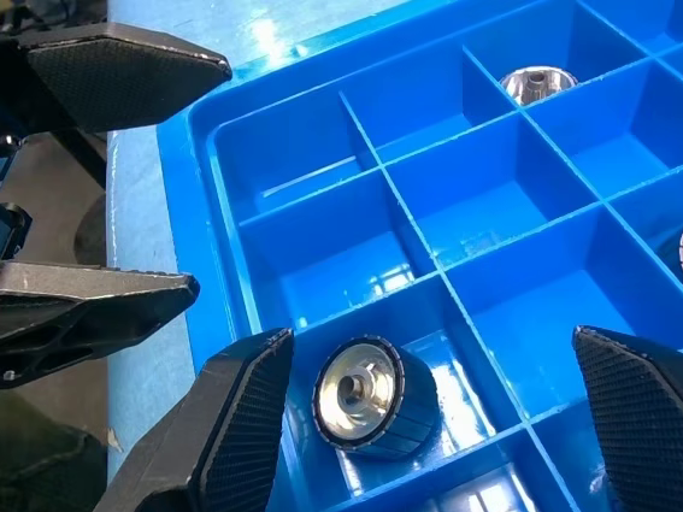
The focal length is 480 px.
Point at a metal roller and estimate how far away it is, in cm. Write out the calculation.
Location: (376, 406)
Endpoints: (320, 373), (432, 429)
Span in the image = sqrt((432 - 320)**2 + (429 - 373)**2) = 125 px
Real span ~ 3.8 cm
Depth = focal length * real span / span in the image = 480 * 3.8 / 125 = 14.6 cm
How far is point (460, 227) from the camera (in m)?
0.19
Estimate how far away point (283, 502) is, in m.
0.11
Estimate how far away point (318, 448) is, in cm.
14.0
